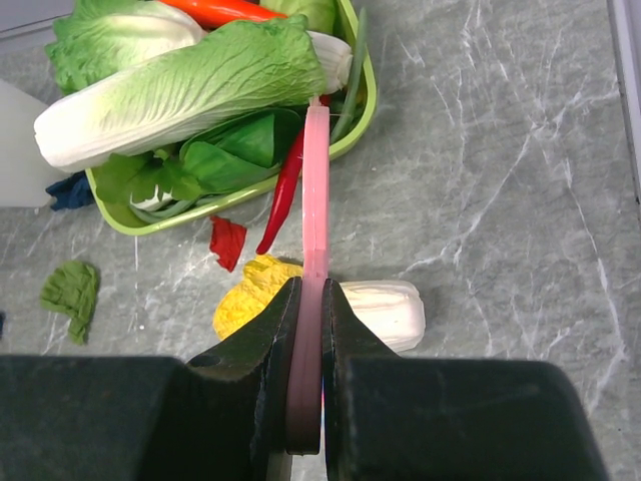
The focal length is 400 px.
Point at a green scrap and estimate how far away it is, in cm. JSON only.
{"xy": [70, 290], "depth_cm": 54.5}
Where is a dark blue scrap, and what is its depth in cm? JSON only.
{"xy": [72, 192], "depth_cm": 54.6}
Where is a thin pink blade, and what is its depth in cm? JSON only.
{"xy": [318, 192], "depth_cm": 15.4}
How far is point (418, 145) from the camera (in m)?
0.459
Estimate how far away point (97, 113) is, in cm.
36.5
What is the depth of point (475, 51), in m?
0.453
